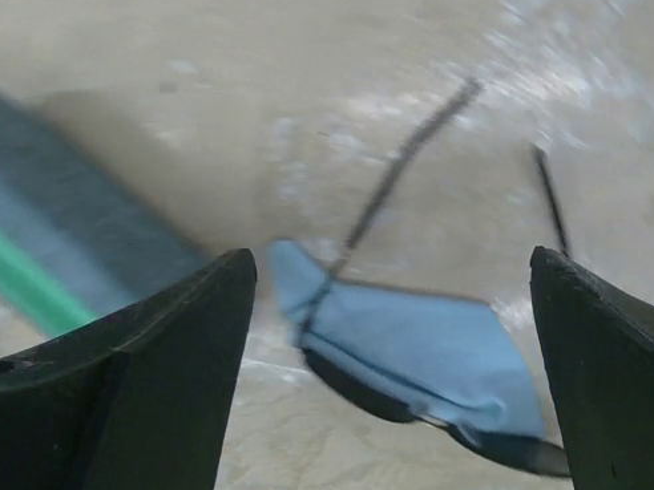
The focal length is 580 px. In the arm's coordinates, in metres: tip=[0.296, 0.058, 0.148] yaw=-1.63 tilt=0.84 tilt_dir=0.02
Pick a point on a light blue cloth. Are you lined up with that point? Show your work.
Light blue cloth: pixel (411, 348)
Going straight down, the gripper lands at: (414, 253)
Gap right in the image ≈ -0.001 m
Gap up in the image ≈ -0.047 m
Image right, in the arm's axes = (cos(yaw), sin(yaw)) = (cos(-1.63), sin(-1.63)) = (-0.059, -0.998)
Image up, in the arm's axes = (-sin(yaw), cos(yaw)) = (0.998, -0.059)
Move = gap right * image right + gap up * image up = -0.001 * (-0.059, -0.998) + (-0.047) * (0.998, -0.059) = (-0.047, 0.004) m
Goal = tip + move = (0.296, 0.058) + (-0.047, 0.004) = (0.249, 0.062) m
Distance to move = sqrt((-0.047)^2 + 0.004^2) = 0.047 m
Lined up (within 0.02 m)? 0.047 >= 0.02, so no
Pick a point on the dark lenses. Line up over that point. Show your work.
Dark lenses: pixel (512, 445)
Going straight down, the gripper lands at: (414, 253)
Gap right in the image ≈ 0.048 m
Gap up in the image ≈ -0.092 m
Image right, in the arm's axes = (cos(yaw), sin(yaw)) = (cos(-1.63), sin(-1.63)) = (-0.059, -0.998)
Image up, in the arm's axes = (-sin(yaw), cos(yaw)) = (0.998, -0.059)
Move = gap right * image right + gap up * image up = 0.048 * (-0.059, -0.998) + (-0.092) * (0.998, -0.059) = (-0.095, -0.042) m
Goal = tip + move = (0.296, 0.058) + (-0.095, -0.042) = (0.201, 0.016) m
Distance to move = sqrt((-0.095)^2 + (-0.042)^2) = 0.104 m
Lined up already (within 0.02 m)? 0.104 >= 0.02, so no
